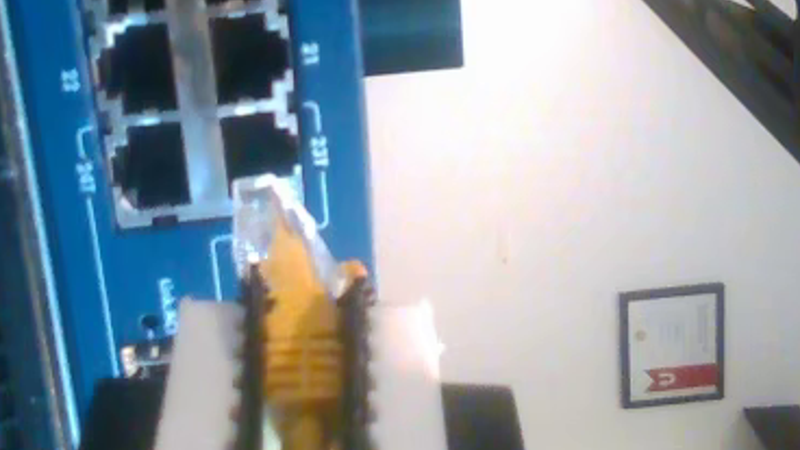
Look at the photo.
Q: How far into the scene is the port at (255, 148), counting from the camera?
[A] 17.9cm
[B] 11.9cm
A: [A]
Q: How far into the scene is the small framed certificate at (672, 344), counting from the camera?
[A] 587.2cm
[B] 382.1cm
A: [B]
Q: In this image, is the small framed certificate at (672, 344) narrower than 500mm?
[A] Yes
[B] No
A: [A]
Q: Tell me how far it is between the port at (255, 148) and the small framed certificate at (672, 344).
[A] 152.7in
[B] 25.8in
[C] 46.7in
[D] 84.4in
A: [A]
